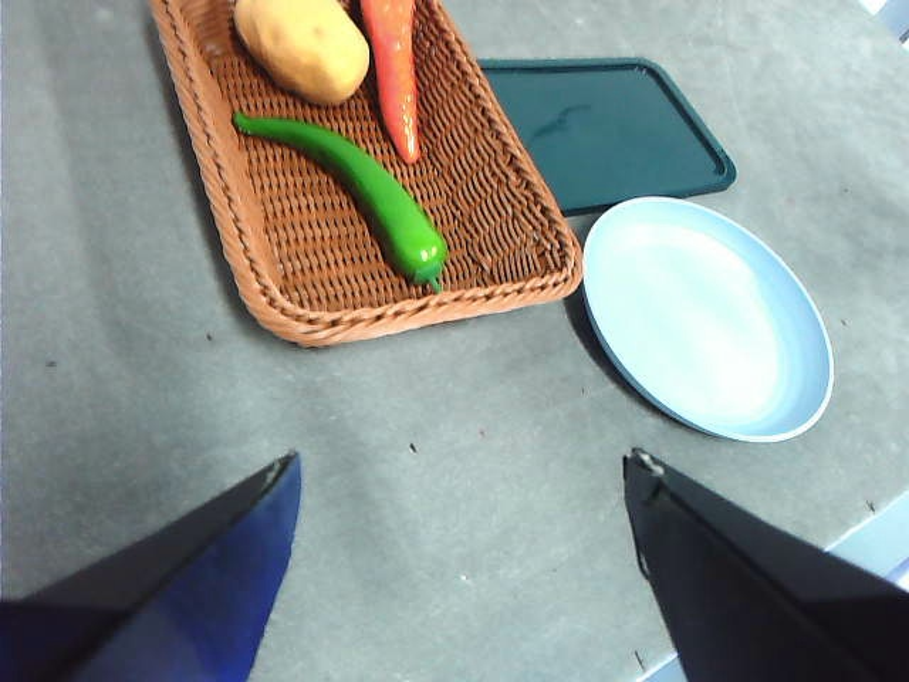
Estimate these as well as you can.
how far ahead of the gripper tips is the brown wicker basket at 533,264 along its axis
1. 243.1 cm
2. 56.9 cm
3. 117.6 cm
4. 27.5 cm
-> 4
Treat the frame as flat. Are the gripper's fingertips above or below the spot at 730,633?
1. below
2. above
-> 2
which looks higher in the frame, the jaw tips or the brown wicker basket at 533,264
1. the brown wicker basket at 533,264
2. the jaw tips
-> 1
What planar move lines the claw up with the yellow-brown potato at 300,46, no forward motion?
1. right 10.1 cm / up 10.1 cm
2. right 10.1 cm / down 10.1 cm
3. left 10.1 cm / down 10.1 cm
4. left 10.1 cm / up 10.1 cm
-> 4
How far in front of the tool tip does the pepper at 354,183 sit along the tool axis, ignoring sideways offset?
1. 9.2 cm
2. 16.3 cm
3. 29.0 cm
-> 3
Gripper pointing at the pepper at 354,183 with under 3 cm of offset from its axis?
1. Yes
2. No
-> 2
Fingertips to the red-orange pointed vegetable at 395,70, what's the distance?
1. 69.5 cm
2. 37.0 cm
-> 2
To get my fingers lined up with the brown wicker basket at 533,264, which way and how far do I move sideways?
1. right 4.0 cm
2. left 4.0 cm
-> 1
